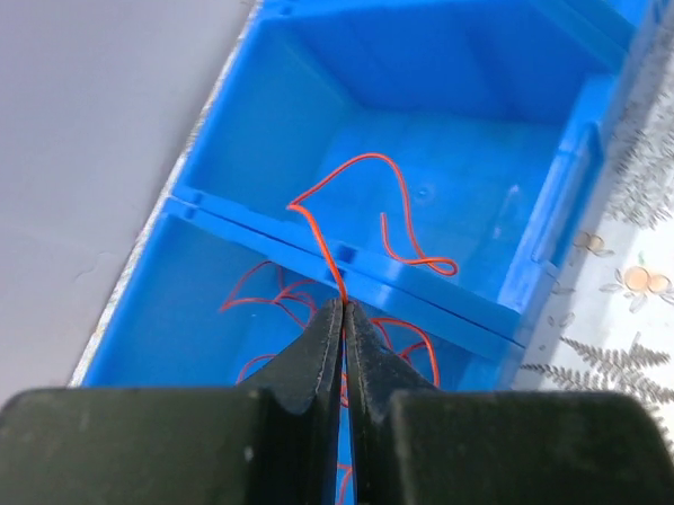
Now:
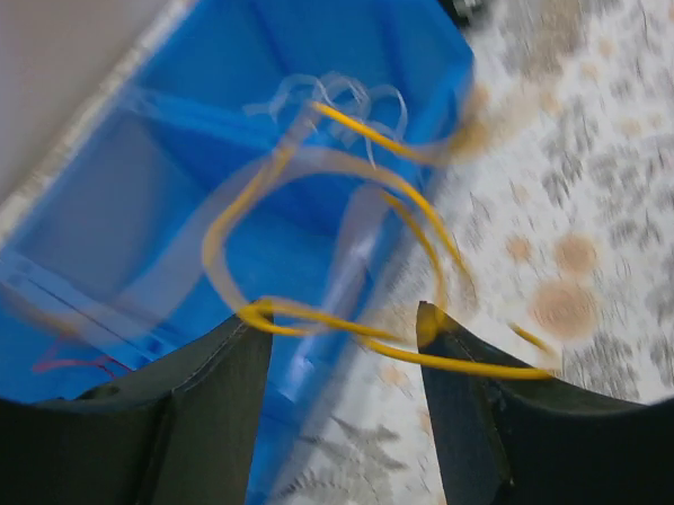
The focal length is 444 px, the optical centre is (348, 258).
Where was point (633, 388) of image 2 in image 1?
out of view
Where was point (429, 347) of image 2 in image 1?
on the gripper
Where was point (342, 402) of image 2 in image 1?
[573, 320]
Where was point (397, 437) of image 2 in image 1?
[665, 359]
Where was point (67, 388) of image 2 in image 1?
[251, 330]
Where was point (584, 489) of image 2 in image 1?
on the gripper
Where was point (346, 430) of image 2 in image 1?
[585, 353]
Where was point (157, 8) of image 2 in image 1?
out of view
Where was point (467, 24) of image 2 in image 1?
out of view
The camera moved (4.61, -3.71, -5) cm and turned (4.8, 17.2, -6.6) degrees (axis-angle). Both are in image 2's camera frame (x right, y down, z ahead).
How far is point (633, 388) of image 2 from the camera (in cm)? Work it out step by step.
Match in image 1: out of view, so can't triangulate
Estimated depth ≈ 26.9 cm
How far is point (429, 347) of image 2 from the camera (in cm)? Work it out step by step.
Match in image 1: it moves with the camera, so can't triangulate
Estimated depth ≈ 12.6 cm
